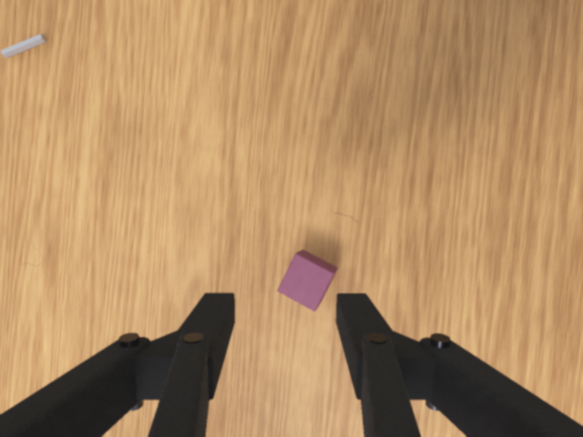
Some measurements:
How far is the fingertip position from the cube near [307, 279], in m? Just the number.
0.067
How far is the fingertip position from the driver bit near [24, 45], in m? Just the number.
0.246
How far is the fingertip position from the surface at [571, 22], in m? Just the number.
0.193
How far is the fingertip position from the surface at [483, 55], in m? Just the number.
0.163
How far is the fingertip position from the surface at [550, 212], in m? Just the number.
0.146
